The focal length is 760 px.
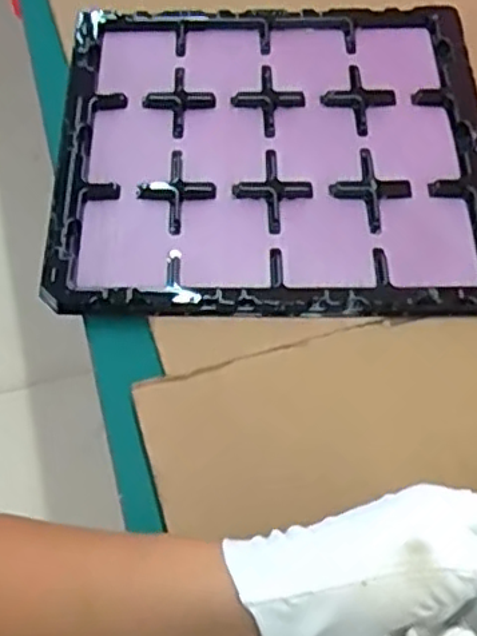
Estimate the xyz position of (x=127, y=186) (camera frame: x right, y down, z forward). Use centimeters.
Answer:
(-9.7, -11.4, 65.0)

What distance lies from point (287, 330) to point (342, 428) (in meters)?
0.084

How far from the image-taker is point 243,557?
0.335 meters

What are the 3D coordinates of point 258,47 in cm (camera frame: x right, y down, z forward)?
(1.9, -26.5, 73.6)

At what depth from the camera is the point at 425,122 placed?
69.3cm

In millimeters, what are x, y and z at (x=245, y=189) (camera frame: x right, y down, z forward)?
(5, -111, 653)

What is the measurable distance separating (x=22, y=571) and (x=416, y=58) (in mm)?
587

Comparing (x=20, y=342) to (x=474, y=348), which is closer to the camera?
(x=474, y=348)

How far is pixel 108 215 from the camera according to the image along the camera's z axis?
0.644 m

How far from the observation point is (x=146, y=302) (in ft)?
1.944

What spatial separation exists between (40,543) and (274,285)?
0.303 m

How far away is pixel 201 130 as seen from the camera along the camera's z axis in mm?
688

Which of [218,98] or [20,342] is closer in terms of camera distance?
[218,98]

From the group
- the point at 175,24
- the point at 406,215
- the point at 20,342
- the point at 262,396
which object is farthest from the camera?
the point at 20,342

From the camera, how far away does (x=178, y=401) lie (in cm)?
57.0

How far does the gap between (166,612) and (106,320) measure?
0.291 m

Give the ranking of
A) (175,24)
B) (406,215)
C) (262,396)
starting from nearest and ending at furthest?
(262,396) → (406,215) → (175,24)

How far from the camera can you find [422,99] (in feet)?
2.316

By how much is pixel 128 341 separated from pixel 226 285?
0.088m

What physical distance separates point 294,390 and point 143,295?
0.138 m

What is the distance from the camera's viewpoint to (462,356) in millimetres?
599

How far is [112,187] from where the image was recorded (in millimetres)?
645

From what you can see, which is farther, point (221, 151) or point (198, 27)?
point (198, 27)
